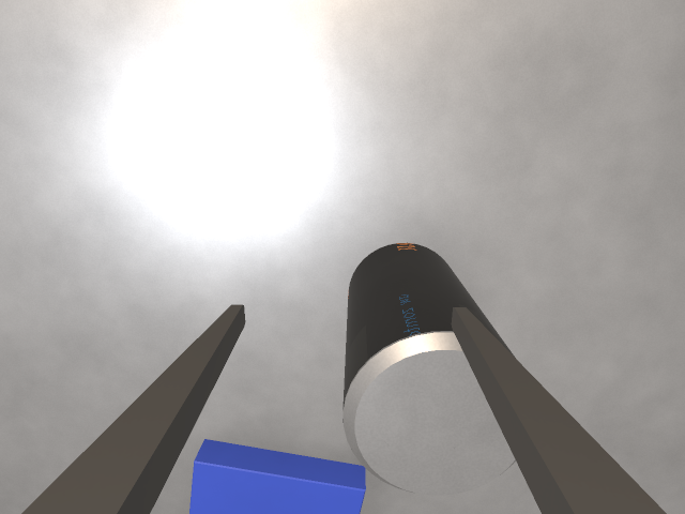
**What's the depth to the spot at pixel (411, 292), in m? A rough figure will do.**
0.16 metres.

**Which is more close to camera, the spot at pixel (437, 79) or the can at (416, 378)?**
The can at (416, 378).

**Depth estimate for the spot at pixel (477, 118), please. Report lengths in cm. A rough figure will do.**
22 centimetres.

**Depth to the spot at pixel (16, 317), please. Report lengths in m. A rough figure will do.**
0.27 metres.

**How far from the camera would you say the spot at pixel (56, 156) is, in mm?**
235 millimetres.

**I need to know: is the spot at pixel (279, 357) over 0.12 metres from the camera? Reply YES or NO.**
YES.

